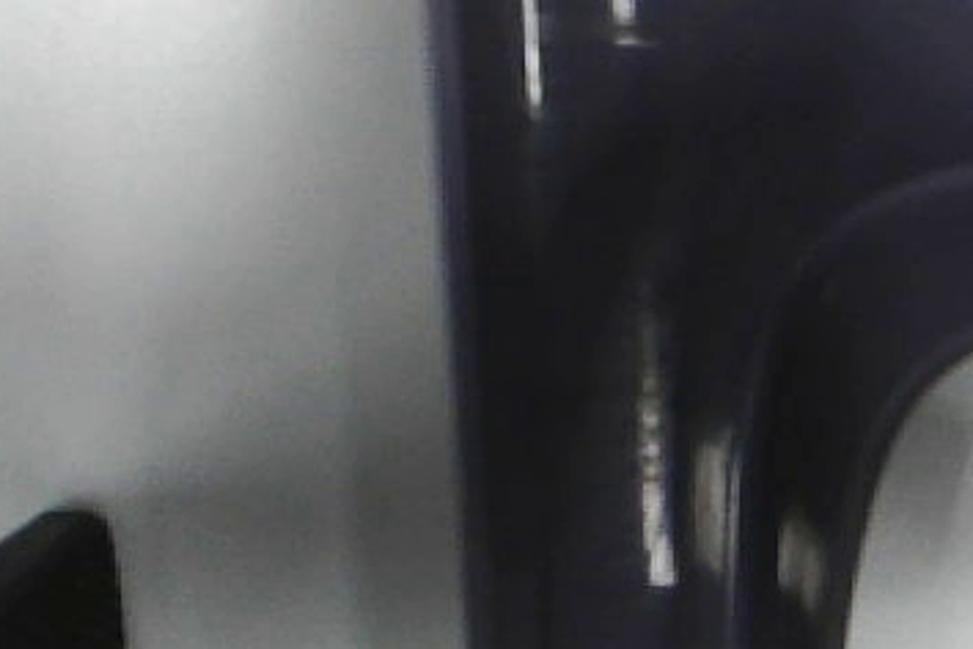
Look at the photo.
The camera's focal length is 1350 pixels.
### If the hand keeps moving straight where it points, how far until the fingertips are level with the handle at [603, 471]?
~0.2 in

